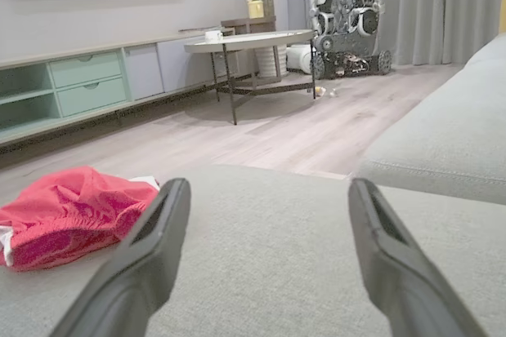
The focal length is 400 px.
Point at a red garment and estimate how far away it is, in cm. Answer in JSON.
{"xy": [76, 211], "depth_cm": 42.0}
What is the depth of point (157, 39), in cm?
248.3
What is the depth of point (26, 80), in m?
2.08
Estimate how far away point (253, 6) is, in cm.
323.5
